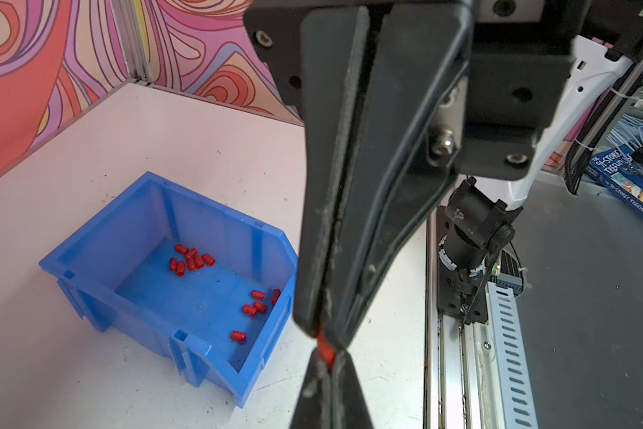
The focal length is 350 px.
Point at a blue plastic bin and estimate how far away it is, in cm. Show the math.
Location: (109, 265)
Opposite edges: (82, 226), (281, 331)
Size in the image = sqrt((281 - 82)^2 + (331 - 226)^2) = 225 px
Physical size ≈ 25.3 cm
Depth = focal length * physical size / size in the image = 350 * 25.3 / 225 = 39.4 cm
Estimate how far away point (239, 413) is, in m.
0.382
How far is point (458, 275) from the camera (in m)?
0.522
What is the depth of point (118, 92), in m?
0.781
